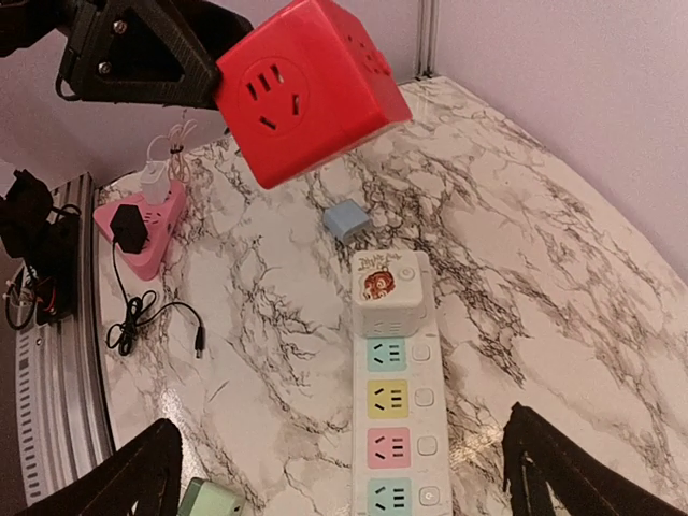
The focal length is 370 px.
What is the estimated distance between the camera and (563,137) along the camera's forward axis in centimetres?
50.7

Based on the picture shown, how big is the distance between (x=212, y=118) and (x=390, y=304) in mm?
491

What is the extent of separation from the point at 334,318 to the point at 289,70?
284 mm

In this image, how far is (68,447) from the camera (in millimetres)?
287

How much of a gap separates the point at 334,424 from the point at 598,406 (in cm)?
26.5

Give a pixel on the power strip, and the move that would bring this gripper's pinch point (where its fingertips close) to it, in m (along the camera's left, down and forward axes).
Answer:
(396,430), offset (-0.048, 0.089, 0.180)

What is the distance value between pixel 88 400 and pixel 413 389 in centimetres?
33.8

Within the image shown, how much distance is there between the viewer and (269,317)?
379 mm

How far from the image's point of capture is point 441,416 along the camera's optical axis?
278mm

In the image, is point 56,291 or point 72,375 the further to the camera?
point 56,291

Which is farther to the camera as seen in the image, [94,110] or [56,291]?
[94,110]

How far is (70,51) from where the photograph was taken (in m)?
0.14

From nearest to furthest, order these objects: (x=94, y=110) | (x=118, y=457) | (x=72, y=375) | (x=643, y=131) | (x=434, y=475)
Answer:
(x=118, y=457)
(x=434, y=475)
(x=72, y=375)
(x=643, y=131)
(x=94, y=110)

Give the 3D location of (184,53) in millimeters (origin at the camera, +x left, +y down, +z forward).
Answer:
(62, -83, 128)

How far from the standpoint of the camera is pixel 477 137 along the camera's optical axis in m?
0.55

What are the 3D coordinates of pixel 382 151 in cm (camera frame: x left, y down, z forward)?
(-7.0, -15.6, 53.9)

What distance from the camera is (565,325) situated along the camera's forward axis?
346 mm

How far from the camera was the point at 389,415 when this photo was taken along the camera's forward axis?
28.2 centimetres
